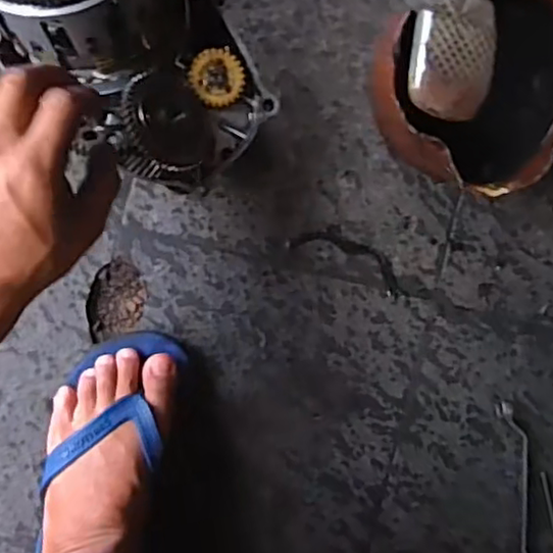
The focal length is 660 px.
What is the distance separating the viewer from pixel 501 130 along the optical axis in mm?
631

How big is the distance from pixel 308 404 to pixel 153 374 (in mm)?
149

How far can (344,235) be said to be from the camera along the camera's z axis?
608 millimetres

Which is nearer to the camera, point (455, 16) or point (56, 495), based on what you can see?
point (455, 16)

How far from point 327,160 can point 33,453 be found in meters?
0.374

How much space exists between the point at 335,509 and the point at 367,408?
102 millimetres

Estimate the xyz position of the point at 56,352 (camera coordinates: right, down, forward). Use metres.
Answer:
(-0.194, 0.068, 0.586)

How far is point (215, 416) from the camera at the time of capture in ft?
2.006

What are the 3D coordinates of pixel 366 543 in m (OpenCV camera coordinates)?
(0.088, 0.258, 0.631)

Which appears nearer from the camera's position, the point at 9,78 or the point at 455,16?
the point at 455,16

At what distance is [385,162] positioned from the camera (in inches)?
23.93

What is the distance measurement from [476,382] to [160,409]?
0.988 ft

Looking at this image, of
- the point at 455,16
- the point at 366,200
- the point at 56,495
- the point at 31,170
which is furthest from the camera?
the point at 366,200

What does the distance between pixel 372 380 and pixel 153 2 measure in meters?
0.374

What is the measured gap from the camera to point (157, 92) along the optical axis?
0.474 m

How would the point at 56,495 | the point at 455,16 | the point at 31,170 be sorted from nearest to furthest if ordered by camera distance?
1. the point at 455,16
2. the point at 31,170
3. the point at 56,495

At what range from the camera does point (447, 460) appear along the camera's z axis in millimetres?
633

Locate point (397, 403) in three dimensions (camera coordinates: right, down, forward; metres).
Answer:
(0.116, 0.122, 0.624)

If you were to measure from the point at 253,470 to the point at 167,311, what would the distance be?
17.2cm

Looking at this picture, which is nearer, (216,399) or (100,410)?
(100,410)

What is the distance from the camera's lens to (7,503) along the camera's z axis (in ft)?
1.940

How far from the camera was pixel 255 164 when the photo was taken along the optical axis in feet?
1.929

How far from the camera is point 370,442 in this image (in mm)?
624
